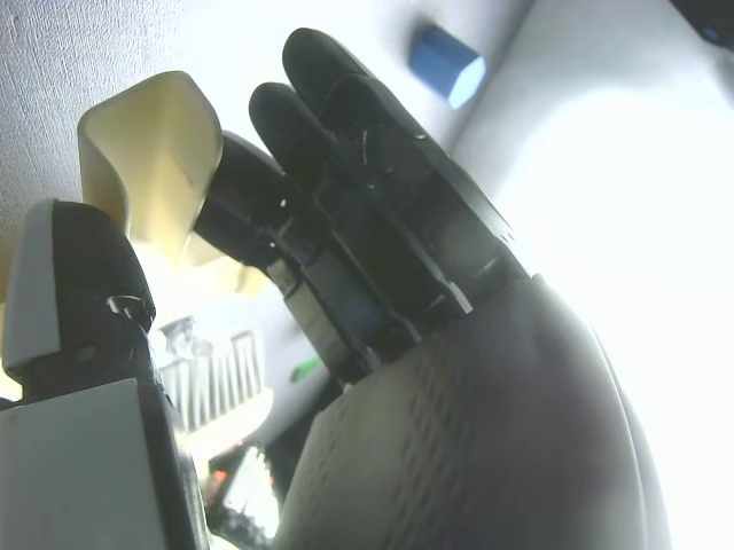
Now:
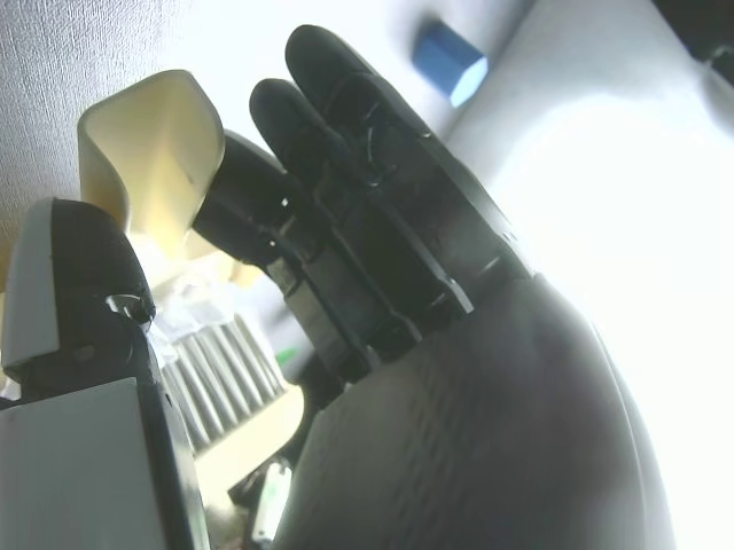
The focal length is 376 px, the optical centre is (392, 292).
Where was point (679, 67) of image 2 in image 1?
[690, 52]
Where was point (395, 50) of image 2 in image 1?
[390, 54]
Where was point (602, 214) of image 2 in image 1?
[619, 211]
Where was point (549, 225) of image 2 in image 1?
[564, 224]
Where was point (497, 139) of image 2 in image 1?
[505, 139]
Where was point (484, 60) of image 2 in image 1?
[480, 60]
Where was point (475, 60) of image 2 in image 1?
[471, 60]
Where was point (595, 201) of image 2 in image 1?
[610, 197]
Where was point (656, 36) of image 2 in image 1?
[663, 23]
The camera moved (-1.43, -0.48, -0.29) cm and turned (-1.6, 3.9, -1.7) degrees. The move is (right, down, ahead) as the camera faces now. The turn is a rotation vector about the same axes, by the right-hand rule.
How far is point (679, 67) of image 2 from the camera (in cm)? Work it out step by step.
Match in image 1: (690, 52)
Lens distortion: small
With the camera's turn undone = (690, 52) rotated by (1.6, -3.9, 1.7) degrees = (662, 58)
Shift in x = 662 − 679 = -17 px
Pixels from centre = 662 − 392 = 270 px
Depth = (focal length × move right − pixels from centre × move ahead) / shift = (376 × (-1.43) − 270 × (-0.29)) / (-17) = (-537.68 − (-78.3)) / (-17) = -459.38 / (-17) = 27.0 cm
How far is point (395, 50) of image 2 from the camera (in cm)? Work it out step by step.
Match in image 1: (390, 54)
Lens distortion: small
With the camera's turn undone = (390, 54) rotated by (1.6, -3.9, 1.7) degrees = (371, 38)
Shift in x = 371 − 395 = -24 px
Pixels from centre = 371 − 392 = -21 px
Depth = (focal length × move right − pixels from centre × move ahead) / shift = (376 × (-1.43) − (-21) × (-0.29)) / (-24) = (-537.68 − 6.09) / (-24) = -543.77 / (-24) = 22.7 cm
